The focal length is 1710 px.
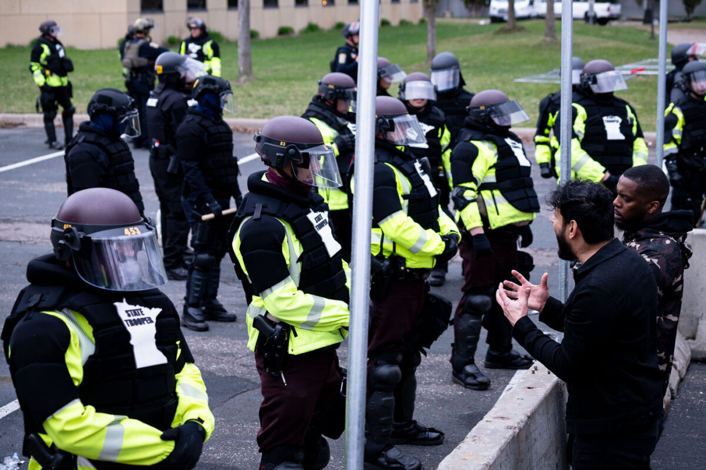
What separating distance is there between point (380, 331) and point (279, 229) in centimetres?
257

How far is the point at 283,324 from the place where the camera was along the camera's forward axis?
7.94m

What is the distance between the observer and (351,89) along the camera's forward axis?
1396 centimetres

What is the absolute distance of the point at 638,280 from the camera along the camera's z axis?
21.9 feet

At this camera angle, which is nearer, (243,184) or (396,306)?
(396,306)

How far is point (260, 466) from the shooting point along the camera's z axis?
8.06 metres

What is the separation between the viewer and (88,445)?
18.1 feet

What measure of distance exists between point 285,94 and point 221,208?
28.3 meters

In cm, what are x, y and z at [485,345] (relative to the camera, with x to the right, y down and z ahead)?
(111, 92, 1433)

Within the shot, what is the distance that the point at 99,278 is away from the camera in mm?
5761

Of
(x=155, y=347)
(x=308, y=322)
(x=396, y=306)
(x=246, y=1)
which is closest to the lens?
(x=155, y=347)

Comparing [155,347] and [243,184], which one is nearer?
[155,347]

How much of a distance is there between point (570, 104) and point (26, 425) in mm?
5275

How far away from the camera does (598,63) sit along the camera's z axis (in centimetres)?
1565

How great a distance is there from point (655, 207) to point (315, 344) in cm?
198

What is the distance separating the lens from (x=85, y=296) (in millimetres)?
5742

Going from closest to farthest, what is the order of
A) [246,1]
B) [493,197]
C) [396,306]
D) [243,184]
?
[396,306], [493,197], [243,184], [246,1]

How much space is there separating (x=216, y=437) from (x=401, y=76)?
30.5 ft

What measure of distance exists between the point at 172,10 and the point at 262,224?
63.7m

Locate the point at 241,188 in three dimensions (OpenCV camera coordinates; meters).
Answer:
(-1.63, -0.67, 24.96)

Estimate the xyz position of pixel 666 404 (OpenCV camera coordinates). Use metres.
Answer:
(2.06, 1.12, 11.26)

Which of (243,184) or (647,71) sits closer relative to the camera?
(243,184)

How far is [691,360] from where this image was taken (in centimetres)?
1365
